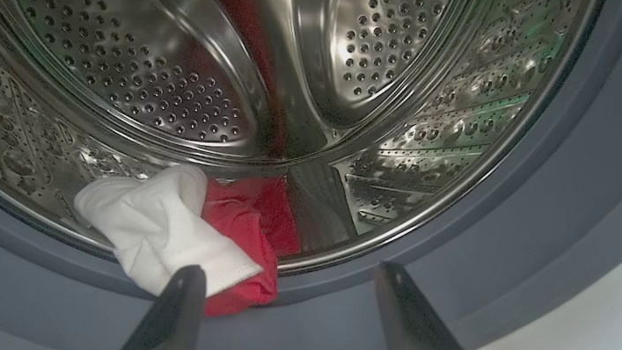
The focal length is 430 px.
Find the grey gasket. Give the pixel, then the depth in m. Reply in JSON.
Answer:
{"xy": [519, 231], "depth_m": 0.191}

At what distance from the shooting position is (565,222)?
6.80 inches

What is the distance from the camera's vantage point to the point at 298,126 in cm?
45.9

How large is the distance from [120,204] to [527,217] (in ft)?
0.639

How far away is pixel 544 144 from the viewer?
194 mm

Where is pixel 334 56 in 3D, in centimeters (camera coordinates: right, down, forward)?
(2.3, -11.6, 43.7)

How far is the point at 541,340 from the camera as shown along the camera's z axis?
0.643ft

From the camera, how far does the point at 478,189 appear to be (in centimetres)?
22.2

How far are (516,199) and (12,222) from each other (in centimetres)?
23.5

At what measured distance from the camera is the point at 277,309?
22.6cm

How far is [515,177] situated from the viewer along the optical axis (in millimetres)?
204

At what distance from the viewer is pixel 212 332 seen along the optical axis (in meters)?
0.213

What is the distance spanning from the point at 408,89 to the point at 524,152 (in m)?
0.260

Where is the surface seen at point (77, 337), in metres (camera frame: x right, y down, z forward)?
(-0.105, 0.073, 0.183)
